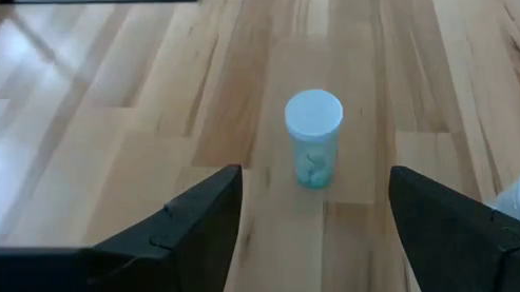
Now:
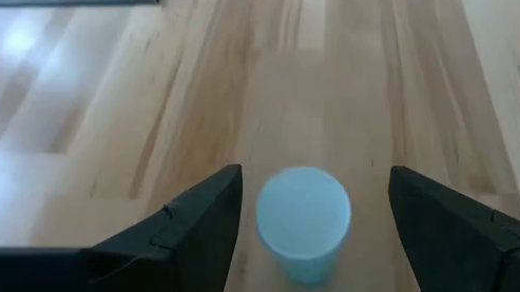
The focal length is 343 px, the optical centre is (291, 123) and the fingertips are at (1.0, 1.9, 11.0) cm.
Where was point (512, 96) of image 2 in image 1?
[465, 68]
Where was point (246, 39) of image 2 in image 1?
[266, 28]
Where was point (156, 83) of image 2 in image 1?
[199, 59]
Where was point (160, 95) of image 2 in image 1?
[203, 67]
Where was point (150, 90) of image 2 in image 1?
[194, 63]
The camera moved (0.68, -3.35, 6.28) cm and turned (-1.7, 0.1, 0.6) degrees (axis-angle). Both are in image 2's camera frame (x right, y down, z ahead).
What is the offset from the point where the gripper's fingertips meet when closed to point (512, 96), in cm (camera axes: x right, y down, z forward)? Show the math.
Same point in image 1: (465, 68)
Lens distortion: small
With the camera's turn undone = (465, 68) rotated by (1.7, -0.1, -0.6) degrees = (465, 56)
Parallax in x = 465 − 512 = -47 px
Pixels from centre = 465 − 291 = 174 px
Depth = (focal length × move right − pixels from centre × move ahead) / parallax = (343 × 0.68 − 174 × 6.28) / (-47) = (233.24 − 1092.72) / (-47) = -859.48 / (-47) = 18.3 cm
Right of the camera ≈ 12.0 cm
Down from the camera ≈ -1.4 cm
Offset = (right, down, depth) − fingertips = (12.0, -1.4, 18.3) − (1.0, 1.9, 11.0) = (11.0, -3.3, 7.3) cm
Would closing now pinch that exact spot? no
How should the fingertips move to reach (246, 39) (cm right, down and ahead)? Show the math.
Same point in image 1: (266, 28)
Lens distortion: small
With the camera's turn undone = (266, 28) rotated by (1.7, -0.1, -0.6) degrees = (264, 17)
Parallax in y = 17 − 39 = -22 px
Pixels from centre = 17 − 123 = -106 px
Depth = (focal length × move down − pixels from centre × move ahead) / parallax = (343 × (-3.35) − (-106) × 6.28) / (-22) = (-1149.05 − (-665.68)) / (-22) = -483.37 / (-22) = 22.0 cm
Right of the camera = (x − centre x) × depth / focal length = (246 − 291) × 22.0 / 343 = -2.9 cm
Down from the camera = (y − centre y) × depth / focal length = (39 − 123) × 22.0 / 343 = -5.4 cm
Offset = (right, down, depth) − fingertips = (-2.9, -5.4, 22.0) − (1.0, 1.9, 11.0) = (-3.9, -7.3, 11.0) cm
Would closing now pinch that exact spot? no
